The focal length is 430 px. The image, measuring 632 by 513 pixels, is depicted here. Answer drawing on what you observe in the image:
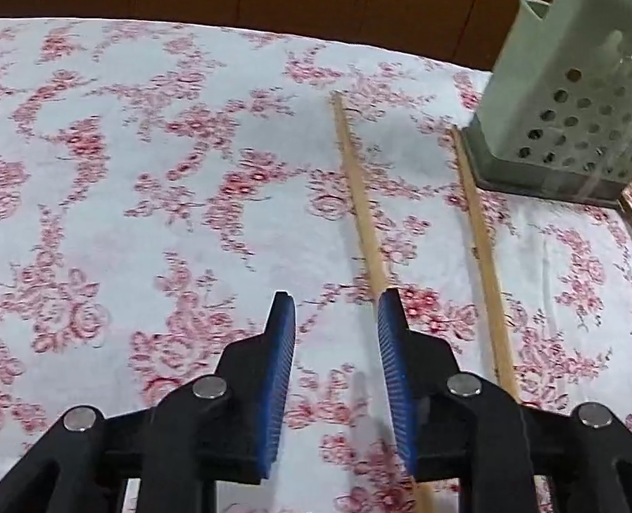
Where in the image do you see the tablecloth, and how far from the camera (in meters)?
(21, 195), 0.186 meters

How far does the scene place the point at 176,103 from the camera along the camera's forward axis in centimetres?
24.4

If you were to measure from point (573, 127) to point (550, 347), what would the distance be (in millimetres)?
125

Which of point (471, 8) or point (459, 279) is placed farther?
point (471, 8)

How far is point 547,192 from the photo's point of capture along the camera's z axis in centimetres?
25.4

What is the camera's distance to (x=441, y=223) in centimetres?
22.7

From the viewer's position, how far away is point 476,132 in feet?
0.839

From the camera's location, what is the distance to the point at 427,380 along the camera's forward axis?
0.088 m

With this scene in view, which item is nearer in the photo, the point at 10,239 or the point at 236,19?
the point at 10,239

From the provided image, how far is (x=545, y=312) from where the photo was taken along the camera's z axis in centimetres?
20.2

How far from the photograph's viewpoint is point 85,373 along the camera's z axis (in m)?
0.148

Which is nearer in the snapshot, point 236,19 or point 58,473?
point 58,473

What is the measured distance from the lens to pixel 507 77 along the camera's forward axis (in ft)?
0.708

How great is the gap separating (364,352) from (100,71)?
245mm

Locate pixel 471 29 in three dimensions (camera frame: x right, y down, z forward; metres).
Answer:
(0.536, -0.772, 1.280)

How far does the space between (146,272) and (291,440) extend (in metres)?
0.092

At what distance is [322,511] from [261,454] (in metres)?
0.086

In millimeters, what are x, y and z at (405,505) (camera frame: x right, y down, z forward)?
(32, 94, 141)
